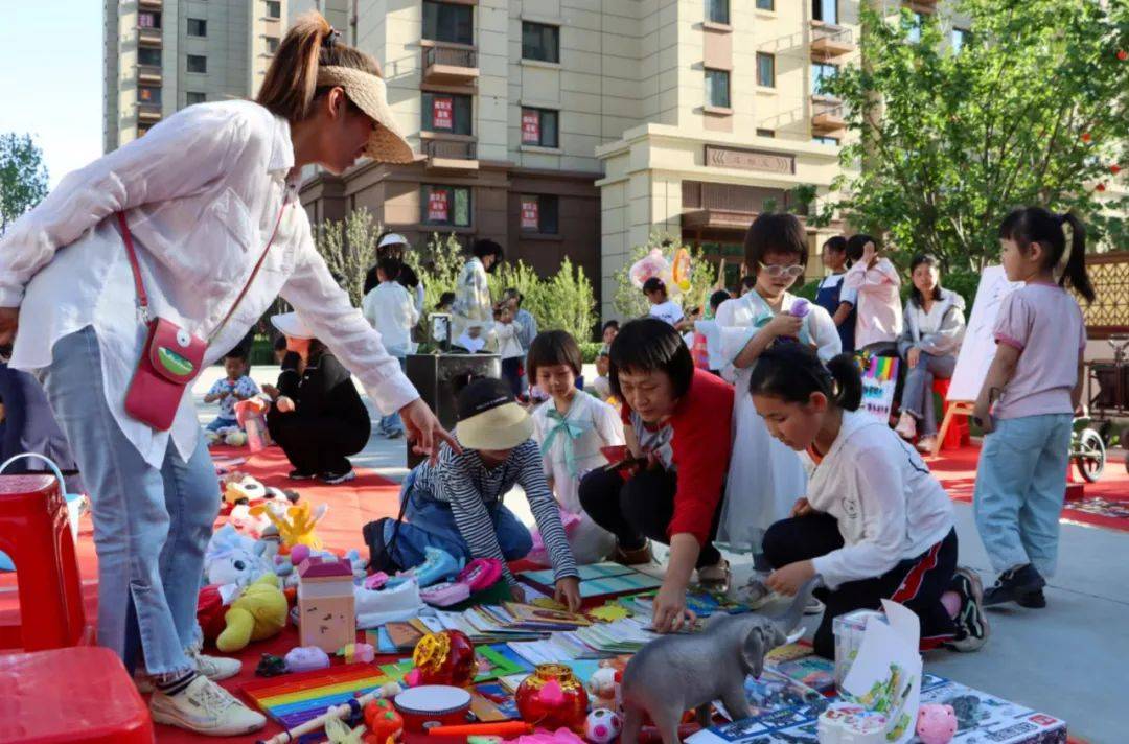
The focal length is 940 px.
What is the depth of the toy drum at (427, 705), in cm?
196.6
